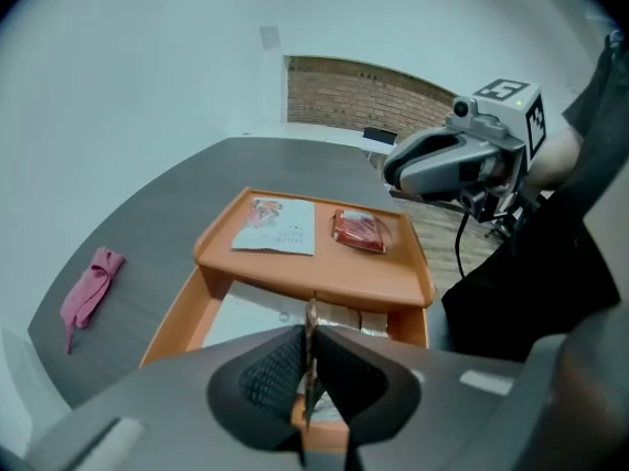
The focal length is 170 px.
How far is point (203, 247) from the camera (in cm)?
15.6
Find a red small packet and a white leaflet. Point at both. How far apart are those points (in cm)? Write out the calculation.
Red small packet: at (359, 231), depth ~ 18.7 cm
White leaflet: at (274, 227), depth ~ 17.8 cm
Offset across the image ~ 9.5 cm
Depth offset = 18.7 - 17.8 = 0.9 cm
Total distance = sqrt(offset across the image**2 + depth offset**2) = sqrt(9.5**2 + 0.9**2) = 9.5 cm
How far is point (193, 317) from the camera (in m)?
0.15
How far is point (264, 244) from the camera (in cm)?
16.4
